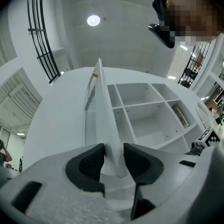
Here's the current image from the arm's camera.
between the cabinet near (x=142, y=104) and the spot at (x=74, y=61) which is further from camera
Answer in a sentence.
Comparing the spot at (x=74, y=61) and the cabinet near (x=142, y=104), the more distant object is the spot at (x=74, y=61).
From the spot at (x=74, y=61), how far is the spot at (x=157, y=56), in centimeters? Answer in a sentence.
The 3D distance between the spot at (x=74, y=61) and the spot at (x=157, y=56) comes to 552 centimeters.
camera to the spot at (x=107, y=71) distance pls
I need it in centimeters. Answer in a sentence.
The spot at (x=107, y=71) is at a depth of 148 centimeters.
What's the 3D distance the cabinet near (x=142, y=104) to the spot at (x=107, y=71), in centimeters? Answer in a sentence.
As the crow flies, the cabinet near (x=142, y=104) to the spot at (x=107, y=71) is 141 centimeters.
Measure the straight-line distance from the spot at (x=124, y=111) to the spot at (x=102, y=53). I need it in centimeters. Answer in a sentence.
The spot at (x=124, y=111) and the spot at (x=102, y=53) are 494 centimeters apart.
